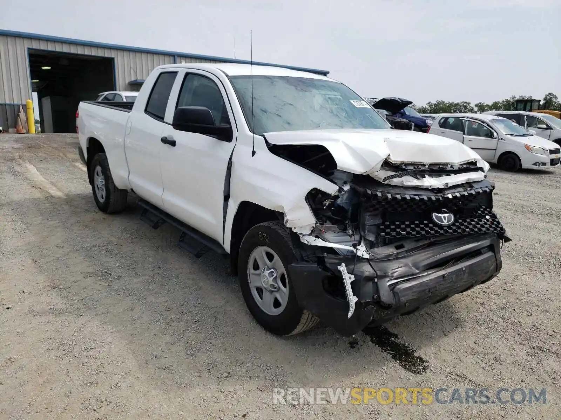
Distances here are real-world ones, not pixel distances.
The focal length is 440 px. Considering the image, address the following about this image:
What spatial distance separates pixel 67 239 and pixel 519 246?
5.43m

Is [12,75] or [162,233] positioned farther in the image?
[12,75]

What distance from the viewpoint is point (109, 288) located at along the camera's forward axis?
405 cm

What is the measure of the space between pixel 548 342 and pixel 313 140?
7.60 ft

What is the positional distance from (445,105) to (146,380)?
48.5 meters

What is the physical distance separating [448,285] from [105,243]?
3.86m

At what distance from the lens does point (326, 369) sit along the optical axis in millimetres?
2971

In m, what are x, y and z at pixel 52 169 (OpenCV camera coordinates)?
(-4.97, -0.89, 9.68)

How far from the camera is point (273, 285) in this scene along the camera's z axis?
3.18 metres

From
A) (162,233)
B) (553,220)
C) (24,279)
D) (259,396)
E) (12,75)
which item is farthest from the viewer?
(12,75)

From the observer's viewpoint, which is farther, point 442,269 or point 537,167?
point 537,167

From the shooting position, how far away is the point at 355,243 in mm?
2809

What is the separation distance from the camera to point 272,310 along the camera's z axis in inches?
129

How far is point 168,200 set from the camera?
14.5ft

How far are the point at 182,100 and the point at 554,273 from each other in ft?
13.7

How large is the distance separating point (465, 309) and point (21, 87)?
20.7 metres

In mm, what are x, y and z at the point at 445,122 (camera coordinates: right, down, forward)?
(5102, -2722, 13781)

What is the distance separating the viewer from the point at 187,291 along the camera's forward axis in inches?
158

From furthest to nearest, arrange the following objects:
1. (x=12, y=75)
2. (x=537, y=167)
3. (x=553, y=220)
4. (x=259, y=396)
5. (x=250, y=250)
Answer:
(x=12, y=75), (x=537, y=167), (x=553, y=220), (x=250, y=250), (x=259, y=396)

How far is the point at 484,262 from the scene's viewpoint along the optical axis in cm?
321

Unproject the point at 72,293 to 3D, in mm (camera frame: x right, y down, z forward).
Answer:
(-1841, 736, 3928)

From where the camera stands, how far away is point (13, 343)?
3.16 m

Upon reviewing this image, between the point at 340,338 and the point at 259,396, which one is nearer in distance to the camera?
the point at 259,396
